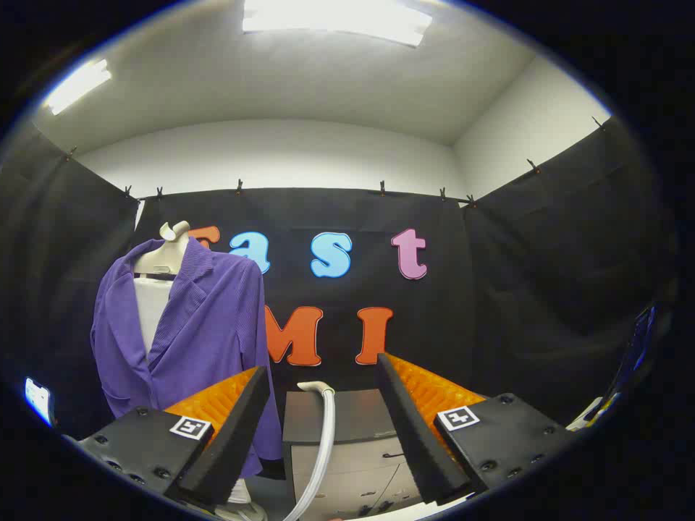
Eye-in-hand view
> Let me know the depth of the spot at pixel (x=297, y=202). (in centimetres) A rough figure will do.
Around 126 cm.
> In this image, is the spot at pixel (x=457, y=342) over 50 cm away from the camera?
yes
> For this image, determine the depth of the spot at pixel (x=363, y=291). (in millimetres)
About 1119 mm.
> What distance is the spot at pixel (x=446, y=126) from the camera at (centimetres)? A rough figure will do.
I'd say 194 cm.
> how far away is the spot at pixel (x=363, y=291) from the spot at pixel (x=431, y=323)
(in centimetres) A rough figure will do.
Straight line: 41 cm.
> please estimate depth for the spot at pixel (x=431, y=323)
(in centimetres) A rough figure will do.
Depth: 113 cm.
